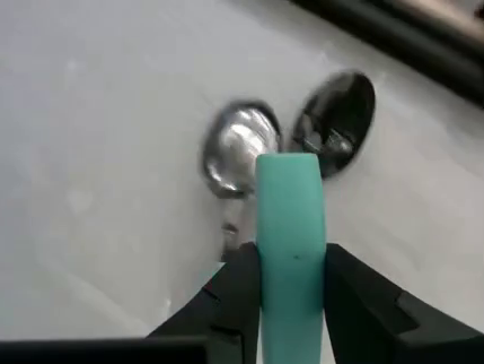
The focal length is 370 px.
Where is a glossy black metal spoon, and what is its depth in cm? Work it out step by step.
Position in the image: (332, 124)
Edges: (307, 103), (364, 138)
Apparent span = sqrt((364 - 307)**2 + (138 - 103)**2) = 67 px
Actual span ~ 3.1 cm
Distance from the camera = focal length * actual span / apparent span = 370 * 3.1 / 67 = 17.1 cm
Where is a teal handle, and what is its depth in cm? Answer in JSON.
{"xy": [290, 196], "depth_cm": 10.6}
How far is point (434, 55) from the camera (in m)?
0.18
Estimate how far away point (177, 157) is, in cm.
19.0
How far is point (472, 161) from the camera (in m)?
0.19
